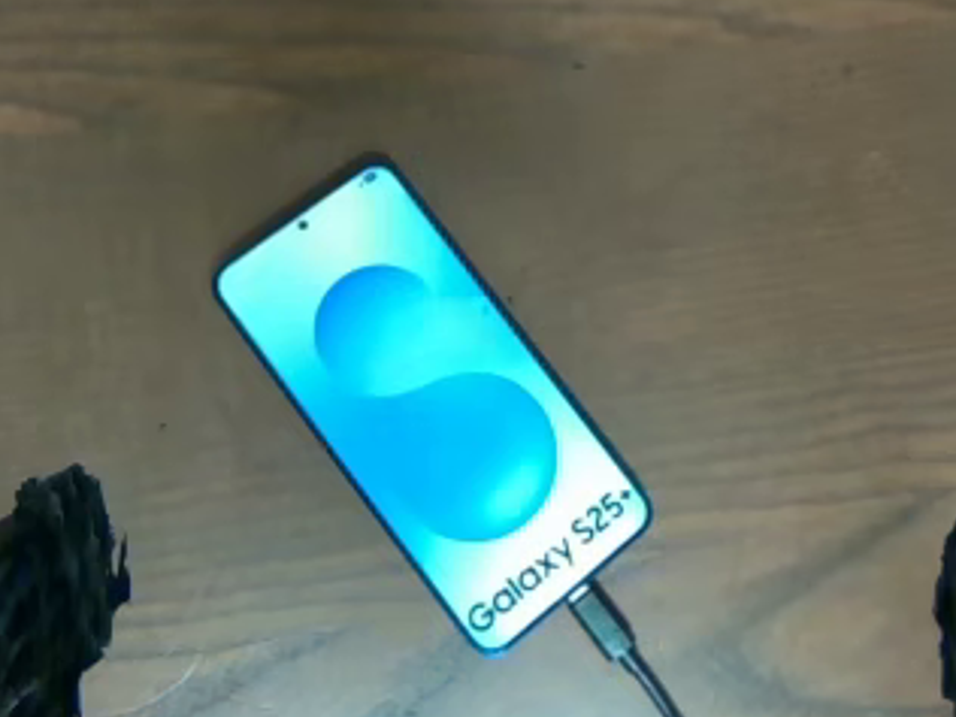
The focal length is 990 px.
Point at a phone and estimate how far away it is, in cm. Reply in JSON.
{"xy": [497, 485], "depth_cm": 32.2}
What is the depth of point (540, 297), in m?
0.350
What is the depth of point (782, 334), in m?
0.360
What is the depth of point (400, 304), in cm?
33.2
